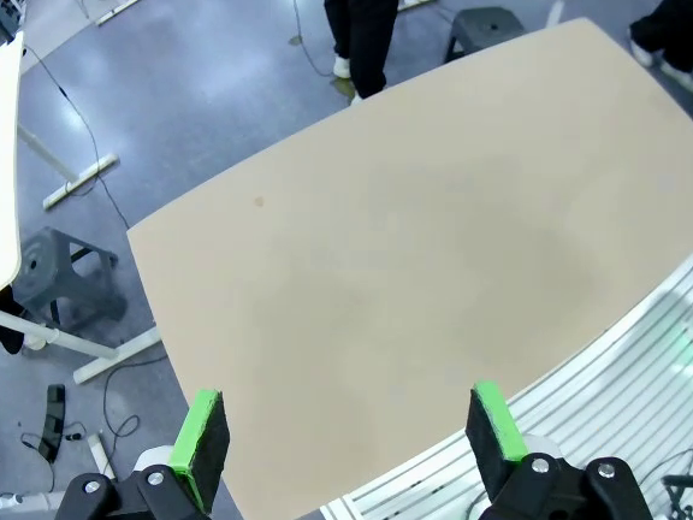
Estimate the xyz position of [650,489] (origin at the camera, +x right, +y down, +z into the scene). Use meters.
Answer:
(0.597, 0.441, 0.620)

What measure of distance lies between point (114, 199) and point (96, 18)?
173.8 centimetres

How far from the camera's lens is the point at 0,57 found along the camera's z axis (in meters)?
1.160

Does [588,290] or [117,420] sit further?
[117,420]

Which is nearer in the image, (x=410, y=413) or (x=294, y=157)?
(x=410, y=413)

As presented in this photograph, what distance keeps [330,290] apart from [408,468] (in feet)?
1.136

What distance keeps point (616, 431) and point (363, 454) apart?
50.0 cm

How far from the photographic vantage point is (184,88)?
2119mm

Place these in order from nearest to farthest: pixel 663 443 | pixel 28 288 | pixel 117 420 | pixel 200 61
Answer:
pixel 663 443 < pixel 28 288 < pixel 117 420 < pixel 200 61

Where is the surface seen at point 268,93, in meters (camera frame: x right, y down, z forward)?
(-0.379, -0.819, 2.022)

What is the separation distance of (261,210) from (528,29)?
2096mm

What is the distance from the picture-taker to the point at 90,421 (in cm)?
154.1

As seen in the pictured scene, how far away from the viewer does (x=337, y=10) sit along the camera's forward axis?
1.589 m

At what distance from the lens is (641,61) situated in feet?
6.186

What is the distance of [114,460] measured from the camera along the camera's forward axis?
147.3 cm

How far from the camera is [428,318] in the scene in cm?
66.0

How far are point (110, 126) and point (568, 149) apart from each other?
7.401 feet

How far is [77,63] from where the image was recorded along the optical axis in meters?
2.392

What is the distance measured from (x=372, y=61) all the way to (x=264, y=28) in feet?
3.409

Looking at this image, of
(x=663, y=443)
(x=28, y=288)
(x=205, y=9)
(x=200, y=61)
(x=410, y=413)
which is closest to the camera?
(x=410, y=413)

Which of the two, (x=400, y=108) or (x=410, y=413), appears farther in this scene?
(x=400, y=108)

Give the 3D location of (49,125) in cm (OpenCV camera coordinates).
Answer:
(-184.7, -85.7, 220.1)

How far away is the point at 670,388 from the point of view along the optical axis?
2.252 ft
